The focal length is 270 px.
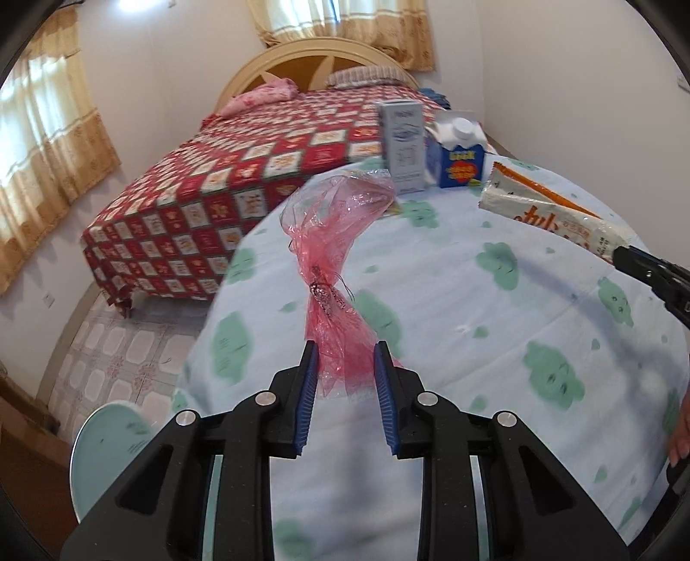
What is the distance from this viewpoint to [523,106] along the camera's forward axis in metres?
1.24

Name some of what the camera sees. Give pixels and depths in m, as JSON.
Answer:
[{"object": "red patterned cover", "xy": [242, 173], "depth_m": 0.575}, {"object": "grey carton", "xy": [402, 145], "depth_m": 0.306}, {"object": "round table", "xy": [496, 311], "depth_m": 0.205}, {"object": "crumpled pink plastic bag", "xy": [334, 242], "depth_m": 0.128}]

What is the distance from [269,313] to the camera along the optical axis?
0.23m

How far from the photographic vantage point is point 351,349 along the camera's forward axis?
0.13 metres

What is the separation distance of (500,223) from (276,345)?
0.941 feet

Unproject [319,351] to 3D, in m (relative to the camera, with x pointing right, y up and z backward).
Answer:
(-0.013, -0.033, -0.126)

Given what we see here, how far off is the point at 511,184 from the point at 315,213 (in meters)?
0.19

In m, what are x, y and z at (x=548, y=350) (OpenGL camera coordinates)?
(0.168, -0.055, -0.168)

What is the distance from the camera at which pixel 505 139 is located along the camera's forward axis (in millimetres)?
1669

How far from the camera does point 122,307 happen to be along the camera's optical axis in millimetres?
1111

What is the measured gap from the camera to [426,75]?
1769 mm

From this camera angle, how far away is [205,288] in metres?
0.90

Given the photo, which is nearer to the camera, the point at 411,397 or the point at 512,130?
the point at 411,397

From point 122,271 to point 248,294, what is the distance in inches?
44.62

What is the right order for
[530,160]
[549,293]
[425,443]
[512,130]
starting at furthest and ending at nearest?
[512,130], [530,160], [549,293], [425,443]

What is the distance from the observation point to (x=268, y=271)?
27.3cm

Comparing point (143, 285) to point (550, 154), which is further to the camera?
point (550, 154)

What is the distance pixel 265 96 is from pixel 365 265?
6.879 feet
